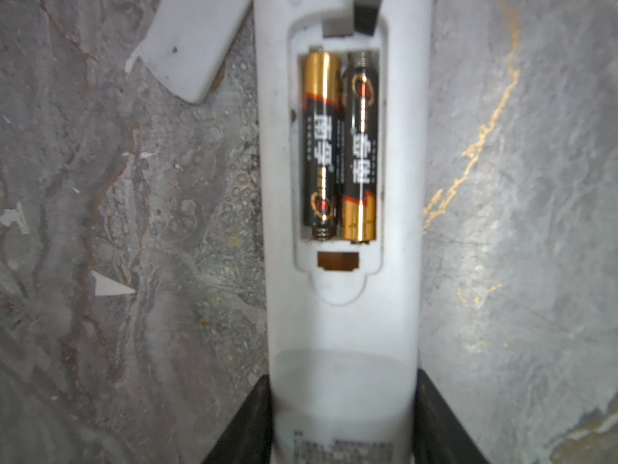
Calculate the end-effector-frame translation, excluding approach, that aligns the gripper with the battery seen at x=362, y=79. Measure in mm.
Adjust 7 mm to the right and 92 mm up.
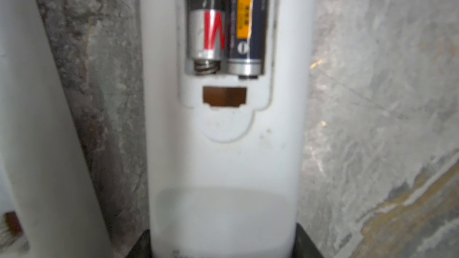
Calculate the end-effector-frame translation, excluding approach, that aligns the gripper with the battery seen at x=204, y=24. Measure in mm.
Adjust 3 mm to the left and 76 mm up.
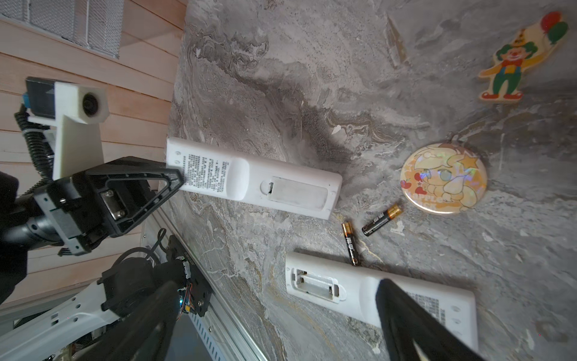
Calculate the end-effector-frame translation, excluding approach, that aligns the gripper with the round coaster seen at x=443, y=173. Measure in mm.
Adjust 145 mm to the right and 14 mm up.
